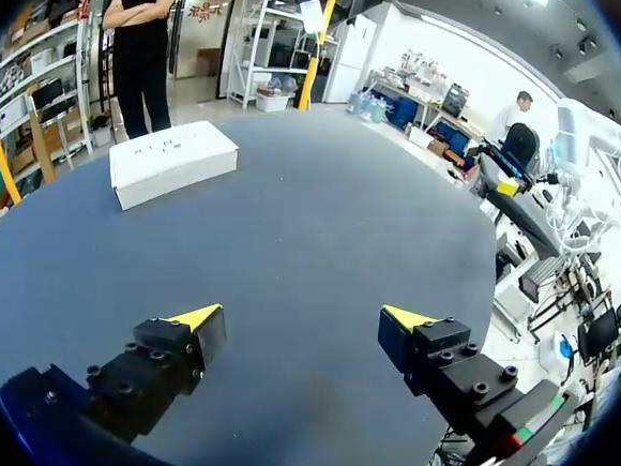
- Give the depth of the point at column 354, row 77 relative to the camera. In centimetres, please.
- Approx. 358.0 centimetres.
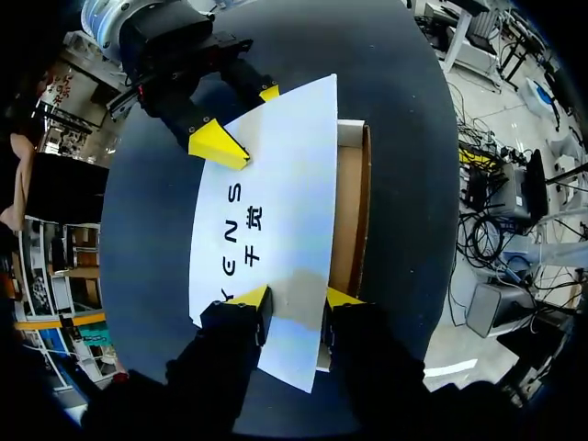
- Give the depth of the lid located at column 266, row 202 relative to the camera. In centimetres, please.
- Approx. 11.2 centimetres.
